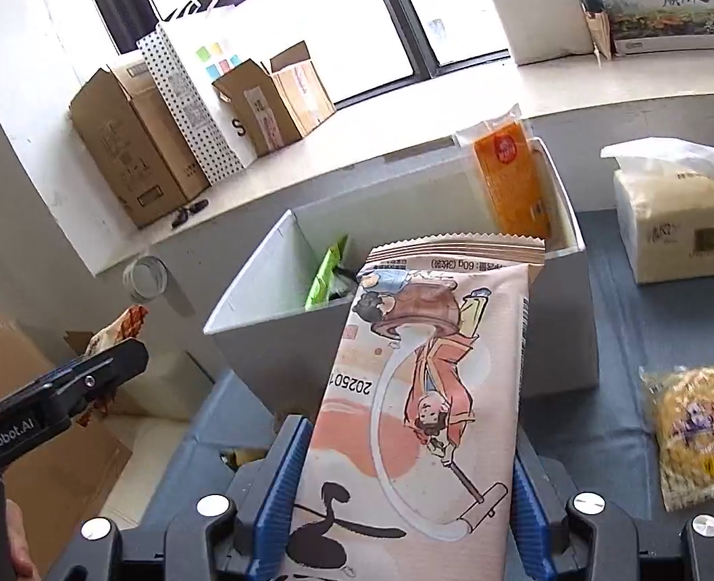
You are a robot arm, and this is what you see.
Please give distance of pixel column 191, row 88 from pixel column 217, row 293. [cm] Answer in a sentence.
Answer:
A string stretched from pixel column 191, row 88 to pixel column 217, row 293 would measure 45.0 cm.
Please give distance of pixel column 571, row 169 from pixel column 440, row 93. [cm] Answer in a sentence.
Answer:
A string stretched from pixel column 571, row 169 to pixel column 440, row 93 would measure 35.8 cm.
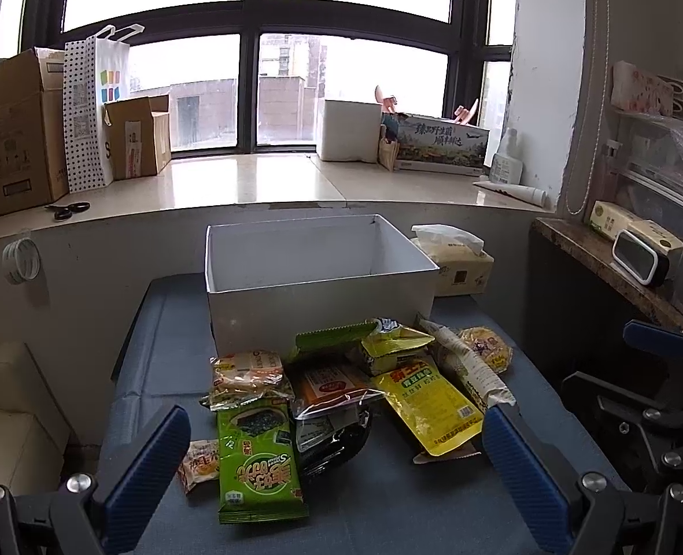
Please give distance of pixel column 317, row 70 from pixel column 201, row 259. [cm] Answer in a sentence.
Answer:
A string stretched from pixel column 317, row 70 to pixel column 201, row 259 would measure 78.2 cm.
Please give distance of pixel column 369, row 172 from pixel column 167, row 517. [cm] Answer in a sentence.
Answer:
A string stretched from pixel column 369, row 172 to pixel column 167, row 517 would measure 84.2 cm.
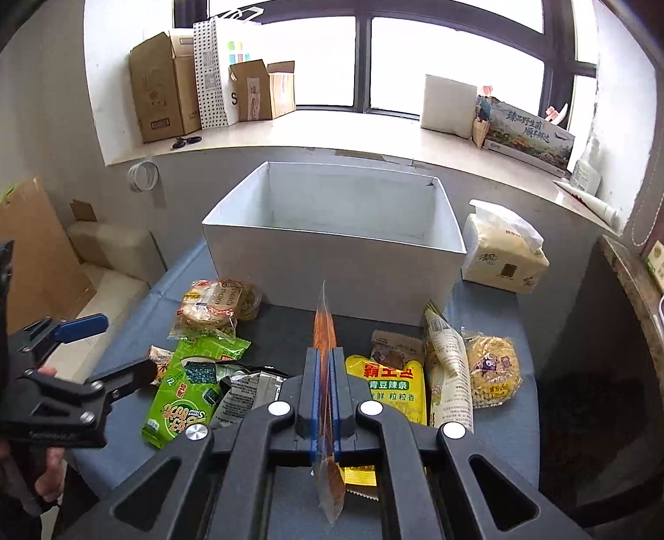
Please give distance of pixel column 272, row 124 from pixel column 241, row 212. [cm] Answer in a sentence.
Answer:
A string stretched from pixel column 272, row 124 to pixel column 241, row 212 would measure 44.5 cm.
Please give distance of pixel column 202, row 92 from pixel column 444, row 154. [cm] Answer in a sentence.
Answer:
A string stretched from pixel column 202, row 92 to pixel column 444, row 154 would measure 74.3 cm.
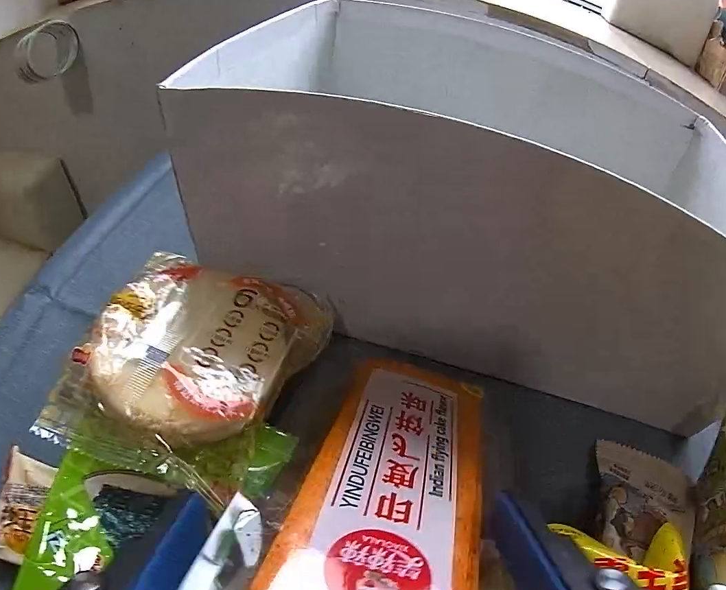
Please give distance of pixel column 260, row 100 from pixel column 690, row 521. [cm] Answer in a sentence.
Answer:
A string stretched from pixel column 260, row 100 to pixel column 690, row 521 would measure 24.7 cm.
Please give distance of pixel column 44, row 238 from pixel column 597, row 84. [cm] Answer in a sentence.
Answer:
A string stretched from pixel column 44, row 238 to pixel column 597, row 84 would measure 81.2 cm.
